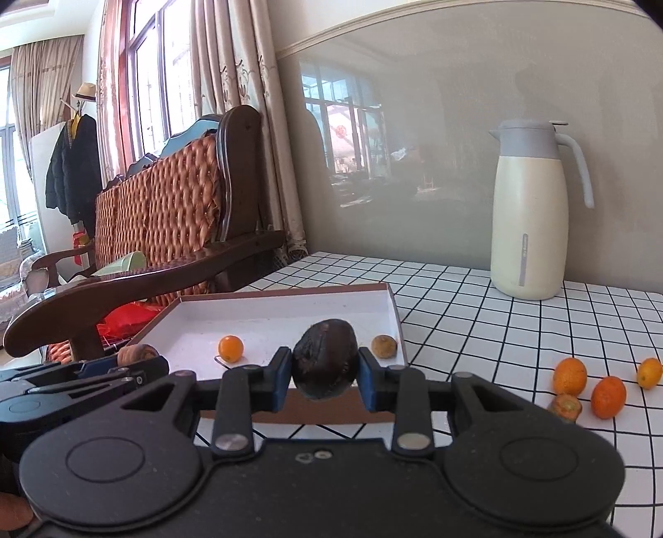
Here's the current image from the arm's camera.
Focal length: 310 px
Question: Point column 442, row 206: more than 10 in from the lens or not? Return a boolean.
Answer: true

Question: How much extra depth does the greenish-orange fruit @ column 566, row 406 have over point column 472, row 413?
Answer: approx. 4.7 in

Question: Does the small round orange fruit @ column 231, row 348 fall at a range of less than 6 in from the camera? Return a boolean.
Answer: false

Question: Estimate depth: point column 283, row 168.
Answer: approx. 28.9 in

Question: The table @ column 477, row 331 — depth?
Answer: approx. 14.0 in

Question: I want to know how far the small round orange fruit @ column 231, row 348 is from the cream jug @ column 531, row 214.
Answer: approx. 17.2 in

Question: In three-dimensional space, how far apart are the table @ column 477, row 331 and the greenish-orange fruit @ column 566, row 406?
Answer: approx. 7.0 in

